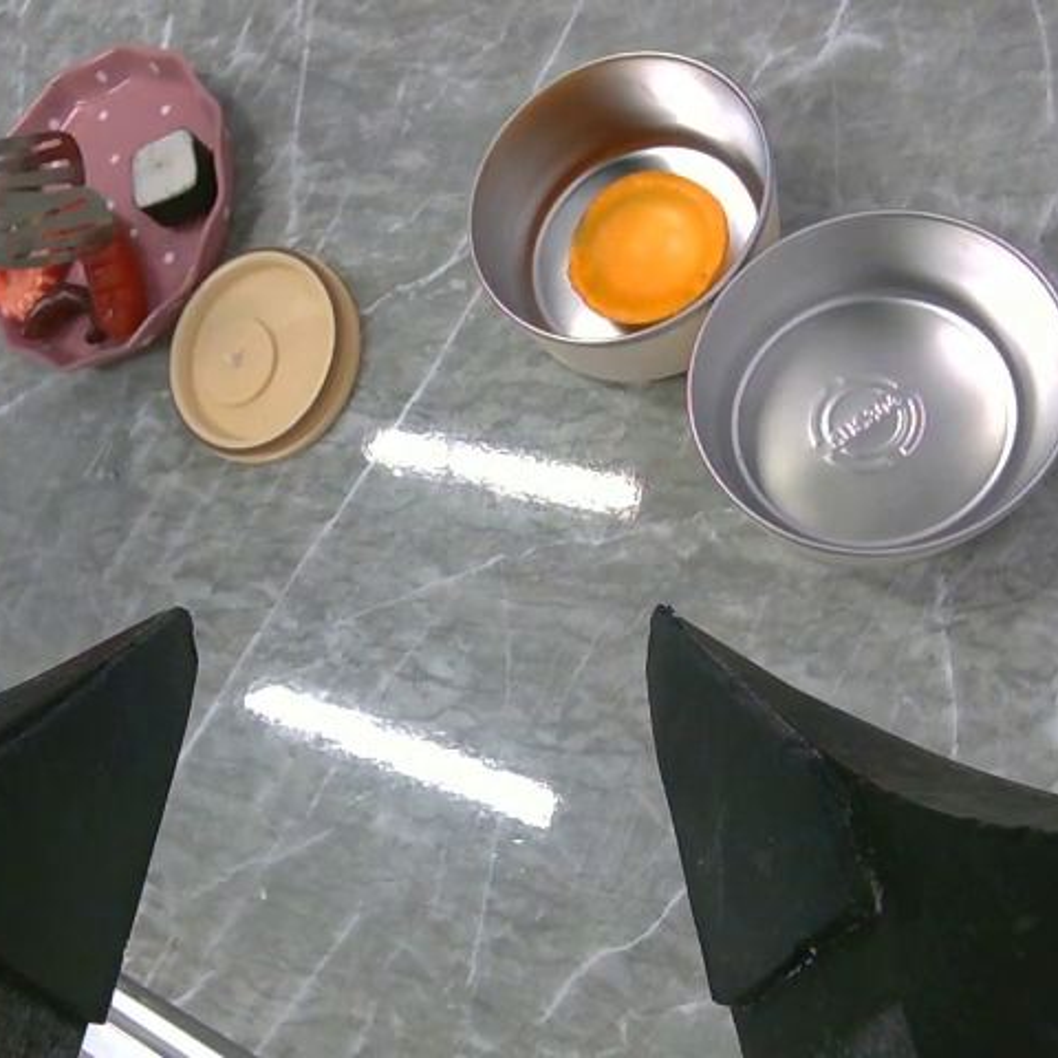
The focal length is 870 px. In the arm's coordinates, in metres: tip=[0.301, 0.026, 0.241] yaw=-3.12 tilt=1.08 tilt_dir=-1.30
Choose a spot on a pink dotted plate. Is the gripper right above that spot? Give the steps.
Pink dotted plate: pixel (199, 100)
Where the gripper would land: (679, 647)
Gap right in the picture ~ -0.247 m
Gap up in the picture ~ 0.302 m
Picture right, in the arm's axes = (cos(yaw), sin(yaw)) = (cos(-3.12), sin(-3.12)) = (-1.000, -0.022)
Picture up, in the arm's axes = (-sin(yaw), cos(yaw)) = (0.022, -1.000)
Move = gap right * picture right + gap up * picture up = -0.247 * (-1.000, -0.022) + 0.302 * (0.022, -1.000) = (0.254, -0.297) m
Goal = tip + move = (0.301, 0.026) + (0.254, -0.297) = (0.555, -0.271) m
Length of the move = sqrt(0.254**2 + (-0.297)**2) = 0.391 m
Lined up (within 0.02 m)? 0.391 >= 0.02, so no
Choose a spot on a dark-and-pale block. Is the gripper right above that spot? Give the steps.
Dark-and-pale block: pixel (173, 177)
Where the gripper would land: (679, 647)
Gap right in the picture ~ -0.252 m
Gap up in the picture ~ 0.250 m
Picture right, in the arm's axes = (cos(yaw), sin(yaw)) = (cos(-3.12), sin(-3.12)) = (-1.000, -0.022)
Picture up, in the arm's axes = (-sin(yaw), cos(yaw)) = (0.022, -1.000)
Move = gap right * picture right + gap up * picture up = -0.252 * (-1.000, -0.022) + 0.250 * (0.022, -1.000) = (0.258, -0.244) m
Goal = tip + move = (0.301, 0.026) + (0.258, -0.244) = (0.559, -0.218) m
Length of the move = sqrt(0.258**2 + (-0.244)**2) = 0.355 m
Lined up (within 0.02 m)? 0.355 >= 0.02, so no
